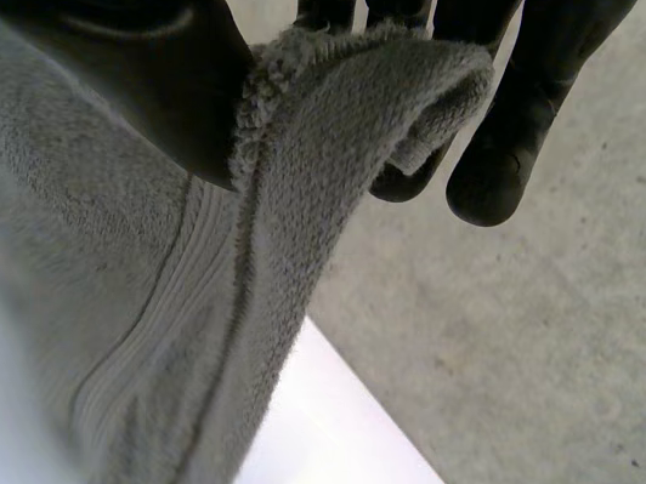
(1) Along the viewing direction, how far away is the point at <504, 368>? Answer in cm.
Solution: Approximately 61.7 centimetres.
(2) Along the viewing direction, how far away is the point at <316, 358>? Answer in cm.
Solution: Approximately 65.1 centimetres.
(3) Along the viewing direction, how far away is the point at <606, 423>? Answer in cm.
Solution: Approximately 57.4 centimetres.
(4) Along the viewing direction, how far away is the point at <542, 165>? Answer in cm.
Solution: Approximately 58.7 centimetres.
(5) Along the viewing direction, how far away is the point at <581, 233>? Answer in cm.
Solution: Approximately 57.4 centimetres.
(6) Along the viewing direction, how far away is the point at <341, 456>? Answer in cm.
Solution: Approximately 54.3 centimetres.
